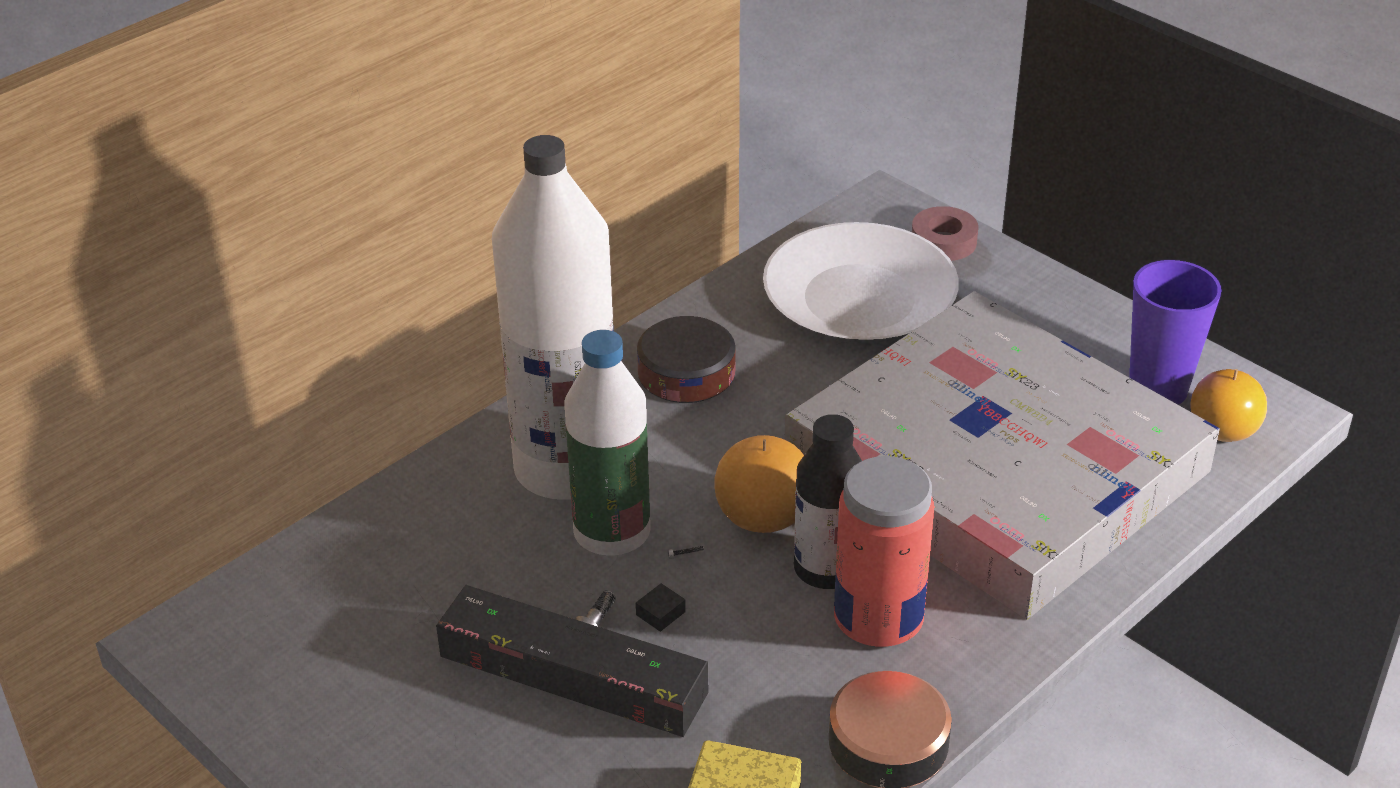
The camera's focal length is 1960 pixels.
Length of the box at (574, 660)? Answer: Around 0.7 ft
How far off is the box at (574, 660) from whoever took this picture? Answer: Around 4.6 ft
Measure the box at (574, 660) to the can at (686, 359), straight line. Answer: Around 1.2 ft
